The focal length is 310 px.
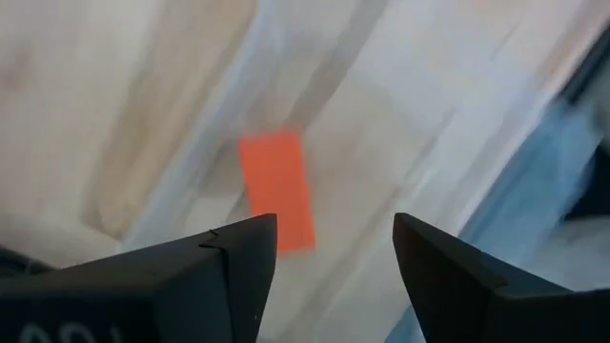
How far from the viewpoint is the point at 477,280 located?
0.06 metres

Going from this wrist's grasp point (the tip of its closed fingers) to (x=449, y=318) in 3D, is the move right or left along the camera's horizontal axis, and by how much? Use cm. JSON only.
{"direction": "right", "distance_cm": 2.3}

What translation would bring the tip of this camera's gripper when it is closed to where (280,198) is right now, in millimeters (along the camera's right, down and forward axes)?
(-24, -7, 48)

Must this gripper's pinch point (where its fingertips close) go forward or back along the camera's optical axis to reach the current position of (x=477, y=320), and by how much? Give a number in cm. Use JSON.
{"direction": "back", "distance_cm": 4.8}

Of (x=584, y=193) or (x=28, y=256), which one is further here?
(x=584, y=193)

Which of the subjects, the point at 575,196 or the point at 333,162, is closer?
the point at 333,162

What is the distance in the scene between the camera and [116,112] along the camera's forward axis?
0.606 feet

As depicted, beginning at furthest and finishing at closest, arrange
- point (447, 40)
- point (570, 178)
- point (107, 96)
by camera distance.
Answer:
1. point (570, 178)
2. point (447, 40)
3. point (107, 96)

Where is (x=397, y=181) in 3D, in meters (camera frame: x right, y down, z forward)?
(0.065, 0.005, 0.222)

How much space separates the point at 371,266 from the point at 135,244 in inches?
6.60

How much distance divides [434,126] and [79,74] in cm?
22.6

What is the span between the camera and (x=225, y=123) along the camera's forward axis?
0.20 meters

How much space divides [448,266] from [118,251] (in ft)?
0.69

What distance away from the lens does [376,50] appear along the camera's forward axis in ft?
0.65

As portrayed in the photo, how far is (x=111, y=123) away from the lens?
18.6 cm

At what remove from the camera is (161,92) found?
0.19 metres

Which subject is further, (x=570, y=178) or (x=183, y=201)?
(x=570, y=178)

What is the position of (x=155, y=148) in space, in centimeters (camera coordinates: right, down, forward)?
(-9.6, -1.7, 19.3)

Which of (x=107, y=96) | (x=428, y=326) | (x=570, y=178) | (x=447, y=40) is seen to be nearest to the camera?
(x=428, y=326)

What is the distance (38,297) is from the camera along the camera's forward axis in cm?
3.5

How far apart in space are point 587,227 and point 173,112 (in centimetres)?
32.9

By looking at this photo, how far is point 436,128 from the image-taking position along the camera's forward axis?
0.22 m

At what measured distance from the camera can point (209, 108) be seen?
192mm

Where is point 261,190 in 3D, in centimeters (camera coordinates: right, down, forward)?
(-2.3, 0.8, 15.6)

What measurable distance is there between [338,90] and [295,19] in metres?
0.05

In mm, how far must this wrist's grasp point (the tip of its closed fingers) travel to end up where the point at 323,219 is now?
112

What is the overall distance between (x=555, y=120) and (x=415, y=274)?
0.720ft
